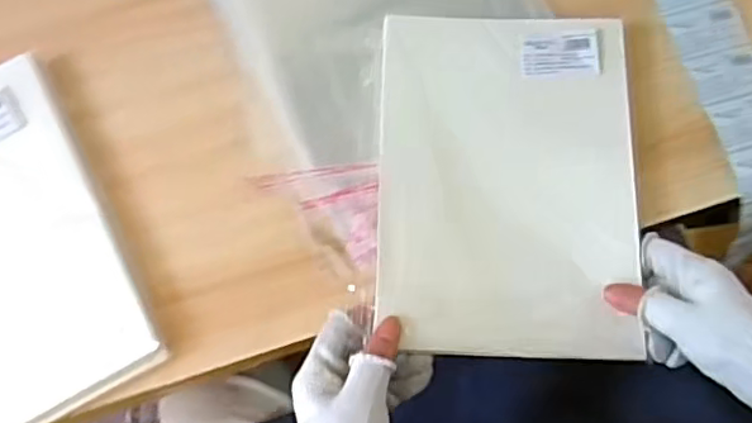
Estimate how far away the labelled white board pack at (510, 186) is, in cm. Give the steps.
Opposite edges: (510, 19), (510, 356)
Actual span ≈ 24.8 cm
Apparent span = 356 - 19 = 337 px
Focal length ≈ 720 px
Distance = focal length * actual span / apparent span = 720 * 24.8 / 337 = 53.0 cm
